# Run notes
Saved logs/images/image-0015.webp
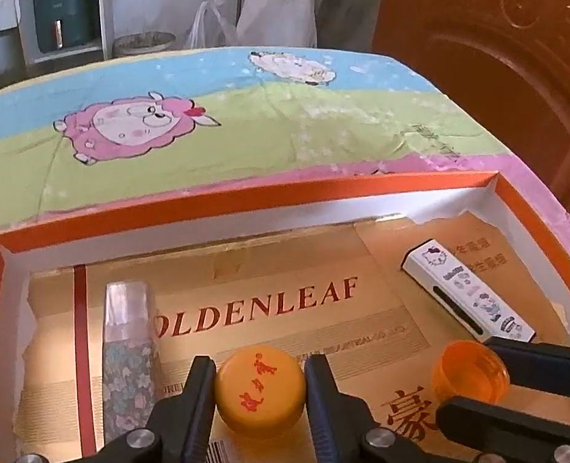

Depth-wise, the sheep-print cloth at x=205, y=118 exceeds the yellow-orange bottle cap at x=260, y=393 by 18.0 cm.
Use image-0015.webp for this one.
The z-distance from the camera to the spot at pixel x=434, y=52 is 70.7 cm.
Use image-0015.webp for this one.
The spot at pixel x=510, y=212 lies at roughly 21.8 cm from the camera.
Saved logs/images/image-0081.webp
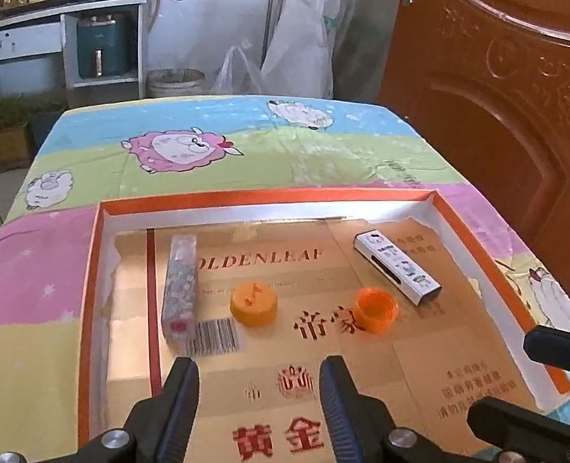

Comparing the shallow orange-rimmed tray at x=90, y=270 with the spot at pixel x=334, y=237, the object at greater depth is the spot at pixel x=334, y=237.
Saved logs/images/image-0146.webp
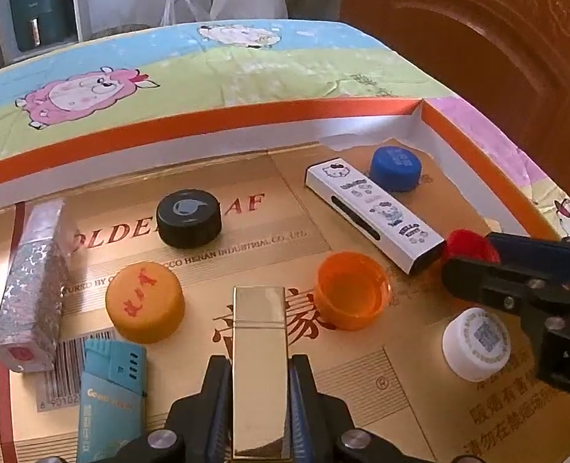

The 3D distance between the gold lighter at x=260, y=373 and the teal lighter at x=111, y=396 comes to 4.7 cm.
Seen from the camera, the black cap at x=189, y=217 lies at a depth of 15.9 cm.
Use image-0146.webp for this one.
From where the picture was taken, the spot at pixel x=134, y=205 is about 17.9 cm away.
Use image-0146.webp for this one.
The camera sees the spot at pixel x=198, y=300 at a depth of 14.3 cm.
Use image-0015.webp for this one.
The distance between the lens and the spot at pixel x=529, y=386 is 11.5 cm.
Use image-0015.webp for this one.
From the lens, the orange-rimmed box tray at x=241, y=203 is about 17.6 cm away.
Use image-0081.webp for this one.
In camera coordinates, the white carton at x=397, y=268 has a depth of 27.0 cm.
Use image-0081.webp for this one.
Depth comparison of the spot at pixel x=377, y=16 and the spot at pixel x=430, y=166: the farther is the spot at pixel x=377, y=16.
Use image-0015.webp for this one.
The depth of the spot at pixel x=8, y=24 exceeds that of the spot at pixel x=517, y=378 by 82.5 cm.
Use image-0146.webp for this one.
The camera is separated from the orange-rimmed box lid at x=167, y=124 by 18.5 cm.
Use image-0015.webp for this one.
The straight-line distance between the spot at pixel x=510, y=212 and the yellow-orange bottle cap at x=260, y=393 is 20.4 cm.
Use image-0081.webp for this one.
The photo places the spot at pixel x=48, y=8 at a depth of 105.6 cm.
